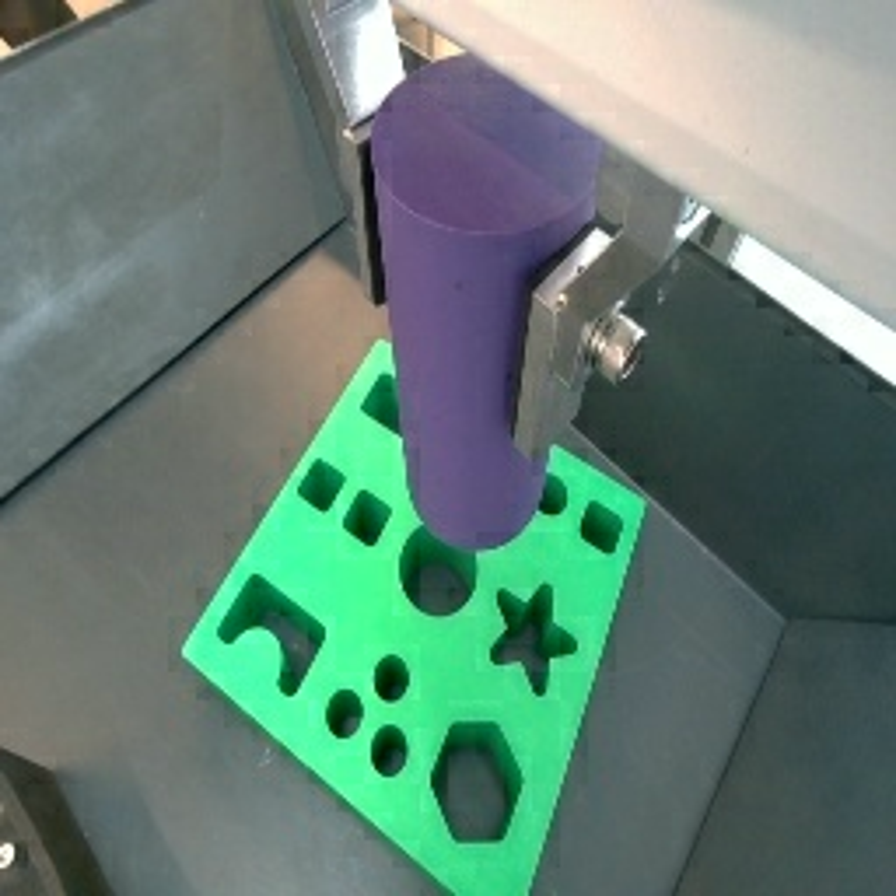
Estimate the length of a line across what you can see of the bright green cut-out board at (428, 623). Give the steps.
Actual span ≈ 22.9 cm
Edge pixels: (262, 523), (583, 717)
Span in pixels = √((583 - 262)² + (717 - 523)²) = 375 px
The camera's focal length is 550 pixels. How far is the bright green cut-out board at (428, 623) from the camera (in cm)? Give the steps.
Depth = focal length · actual span / span in pixels = 550 · 22.9 / 375 = 33.6 cm
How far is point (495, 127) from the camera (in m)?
0.124
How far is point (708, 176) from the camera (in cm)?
6.9
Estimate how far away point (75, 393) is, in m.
0.451
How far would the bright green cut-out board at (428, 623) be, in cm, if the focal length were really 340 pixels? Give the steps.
Depth = focal length · actual span / span in pixels = 340 · 22.9 / 375 = 20.8 cm
